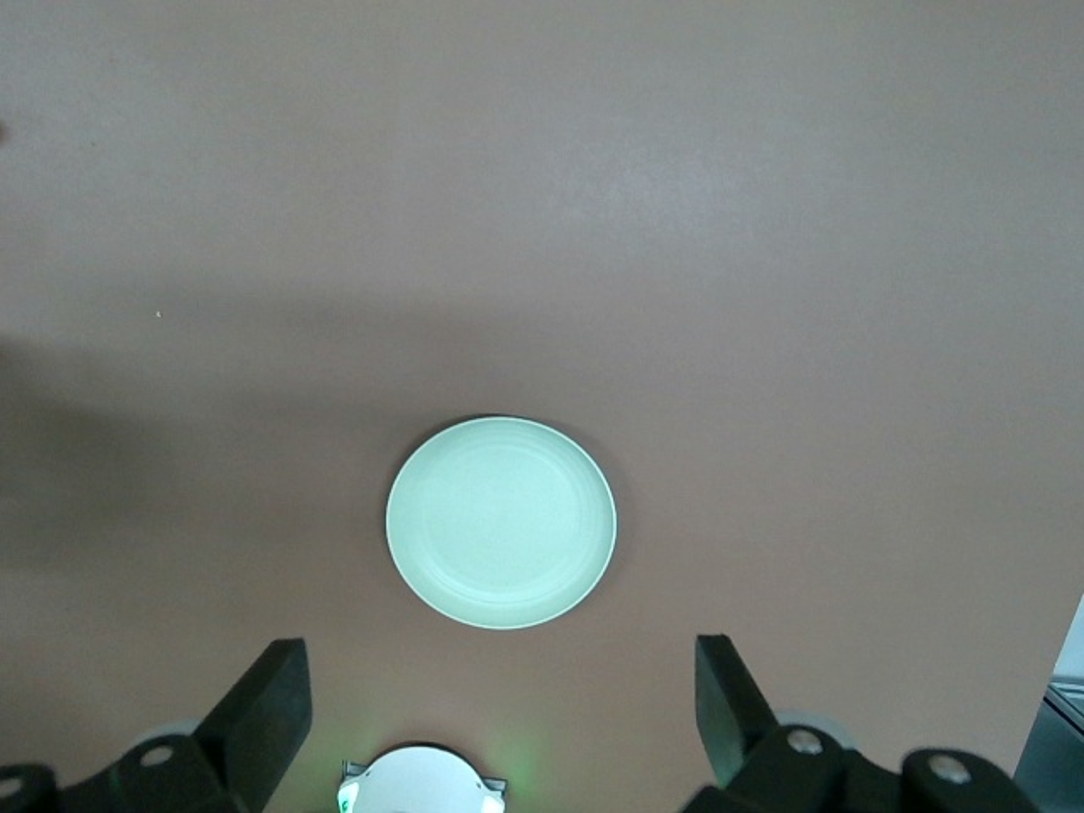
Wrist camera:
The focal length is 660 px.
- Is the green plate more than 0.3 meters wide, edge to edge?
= No.
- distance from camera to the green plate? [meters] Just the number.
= 0.654
